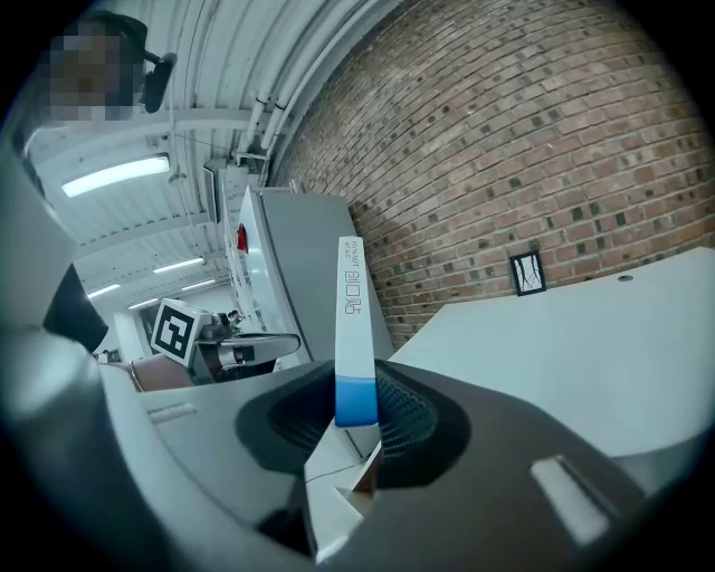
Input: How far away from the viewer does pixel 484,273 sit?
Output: The camera is 23.3 in from pixel 484,273.
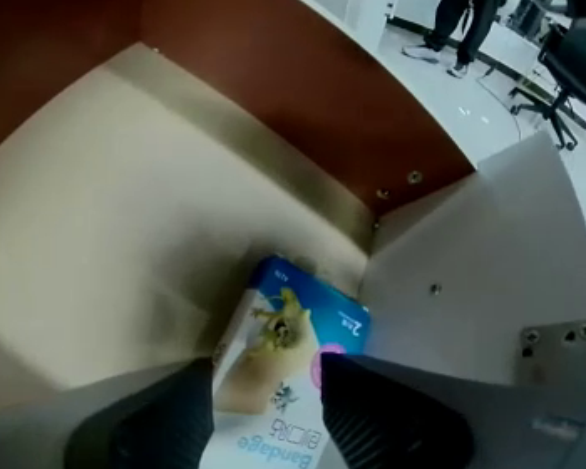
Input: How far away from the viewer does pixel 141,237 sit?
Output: The camera is 5.2 in from pixel 141,237.
